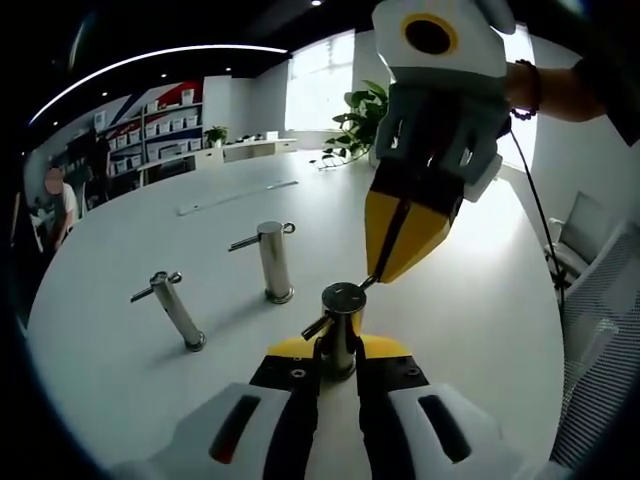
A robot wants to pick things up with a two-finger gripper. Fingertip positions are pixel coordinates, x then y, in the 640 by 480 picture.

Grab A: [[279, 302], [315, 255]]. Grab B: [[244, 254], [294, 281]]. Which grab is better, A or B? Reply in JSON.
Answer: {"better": "B", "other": "misses"}

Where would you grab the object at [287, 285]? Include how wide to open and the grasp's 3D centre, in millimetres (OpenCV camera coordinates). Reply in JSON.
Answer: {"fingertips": [[246, 289], [287, 248]], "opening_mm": 56, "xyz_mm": [-48, 17, 153]}

